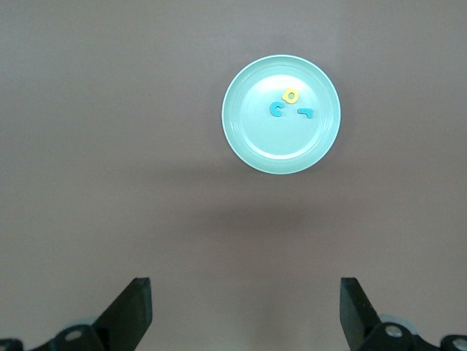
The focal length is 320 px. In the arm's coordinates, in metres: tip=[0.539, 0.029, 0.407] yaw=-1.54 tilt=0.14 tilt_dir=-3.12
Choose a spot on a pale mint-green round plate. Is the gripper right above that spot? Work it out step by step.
Pale mint-green round plate: at (282, 103)
Where the gripper would land: (261, 146)
Error right in the image ≈ 0.037 m
Error up in the image ≈ 0.073 m
Image right, in the arm's axes = (cos(yaw), sin(yaw)) = (cos(-1.54), sin(-1.54)) = (0.031, -1.000)
Image up, in the arm's axes = (-sin(yaw), cos(yaw)) = (1.000, 0.031)
Move = error right · image right + error up · image up = 0.037 · (0.031, -1.000) + 0.073 · (1.000, 0.031) = (0.074, -0.035) m
Target = tip + move = (0.539, 0.029) + (0.074, -0.035) = (0.613, -0.006) m
Length of the move = √(0.074² + (-0.035)²) = 0.082 m
Lined up (within 0.02 m)? 0.082 ≥ 0.02, so no
